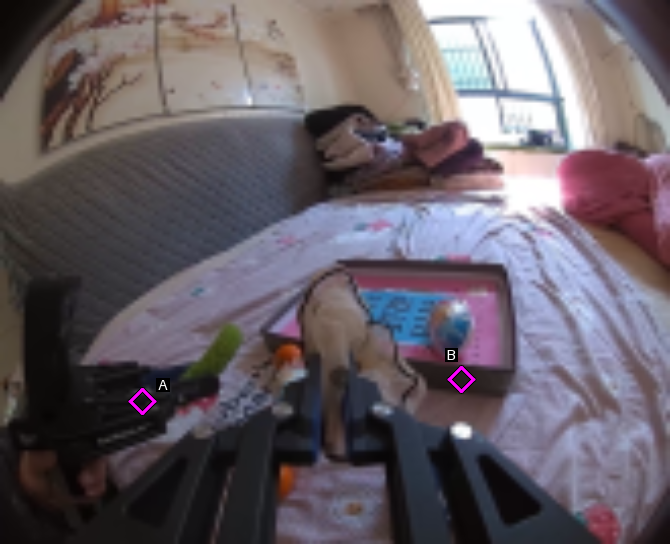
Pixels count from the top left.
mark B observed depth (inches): 8.1
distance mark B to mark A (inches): 10.0
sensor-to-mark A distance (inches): 4.7
